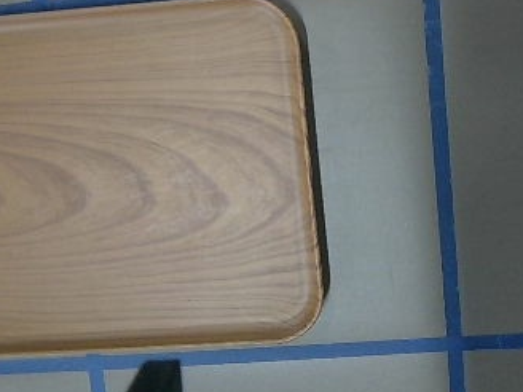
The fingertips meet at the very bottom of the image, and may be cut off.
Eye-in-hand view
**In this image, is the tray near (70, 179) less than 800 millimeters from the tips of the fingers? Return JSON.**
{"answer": true}

